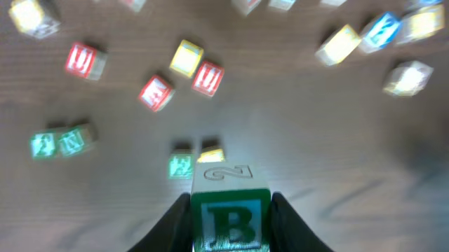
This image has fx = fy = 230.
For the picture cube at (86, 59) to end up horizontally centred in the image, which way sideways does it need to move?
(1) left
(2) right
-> 2
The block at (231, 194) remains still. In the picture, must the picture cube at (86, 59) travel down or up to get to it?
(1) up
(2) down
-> 2
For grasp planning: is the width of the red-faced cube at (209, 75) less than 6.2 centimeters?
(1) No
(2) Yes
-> 2
